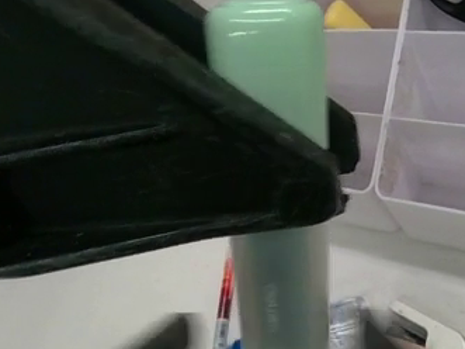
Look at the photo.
Q: Check the distance from my fingertips to the white organizer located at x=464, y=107. Roughly is fine.
A: About 30 centimetres
Q: To center the gripper on the yellow eraser located at x=342, y=16, go left or right?
A: Right
Q: What's the spacing between the jaw tips and the green highlighter? Roughly is fine.
A: About 7 centimetres
